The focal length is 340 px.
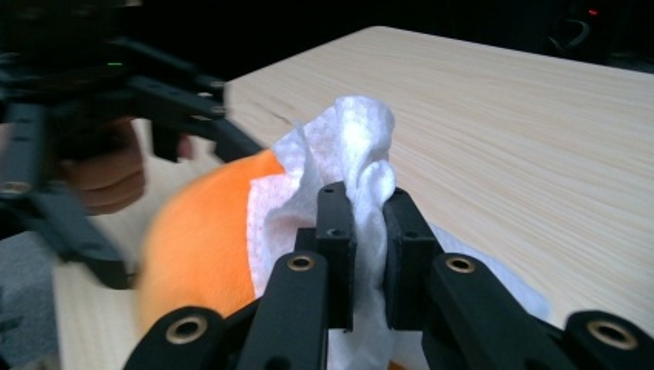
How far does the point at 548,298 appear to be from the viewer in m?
0.20

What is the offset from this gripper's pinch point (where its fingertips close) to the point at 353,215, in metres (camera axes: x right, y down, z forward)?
(-0.001, 0.002, -0.022)

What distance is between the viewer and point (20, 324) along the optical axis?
3.359 feet

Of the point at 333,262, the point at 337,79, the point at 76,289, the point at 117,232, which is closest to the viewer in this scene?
the point at 333,262

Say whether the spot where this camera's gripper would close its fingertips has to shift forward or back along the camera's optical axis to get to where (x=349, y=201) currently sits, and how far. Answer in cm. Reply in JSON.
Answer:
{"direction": "back", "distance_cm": 1.9}

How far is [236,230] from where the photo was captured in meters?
0.11

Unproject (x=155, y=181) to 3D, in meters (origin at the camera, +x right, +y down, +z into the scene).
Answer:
(-0.179, -0.004, 0.348)

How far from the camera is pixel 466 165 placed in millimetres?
299

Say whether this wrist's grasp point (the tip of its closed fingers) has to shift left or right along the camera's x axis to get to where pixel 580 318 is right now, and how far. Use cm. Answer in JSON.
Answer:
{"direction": "right", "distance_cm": 3.4}

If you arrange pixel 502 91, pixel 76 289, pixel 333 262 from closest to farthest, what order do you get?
pixel 333 262 → pixel 76 289 → pixel 502 91

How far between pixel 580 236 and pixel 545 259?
35mm

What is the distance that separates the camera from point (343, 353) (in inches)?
3.35

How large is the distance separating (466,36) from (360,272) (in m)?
1.67

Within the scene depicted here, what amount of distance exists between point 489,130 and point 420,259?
0.31 metres

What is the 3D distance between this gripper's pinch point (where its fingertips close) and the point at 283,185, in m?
0.03

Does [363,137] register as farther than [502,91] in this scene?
No

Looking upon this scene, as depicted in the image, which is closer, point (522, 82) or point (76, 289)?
point (76, 289)

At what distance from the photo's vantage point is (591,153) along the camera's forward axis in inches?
11.34

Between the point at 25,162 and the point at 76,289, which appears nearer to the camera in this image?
the point at 25,162

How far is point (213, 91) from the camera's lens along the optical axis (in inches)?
7.24

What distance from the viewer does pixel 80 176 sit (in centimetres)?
18.2

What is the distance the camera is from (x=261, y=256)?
104mm

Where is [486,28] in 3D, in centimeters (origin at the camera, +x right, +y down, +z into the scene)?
(69.5, -67.9, 144.8)

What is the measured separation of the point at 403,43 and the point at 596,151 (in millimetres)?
363

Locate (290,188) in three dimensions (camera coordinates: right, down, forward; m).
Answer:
(-0.012, 0.001, 0.116)

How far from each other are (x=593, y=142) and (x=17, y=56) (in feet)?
1.32

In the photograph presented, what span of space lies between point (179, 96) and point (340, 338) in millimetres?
141
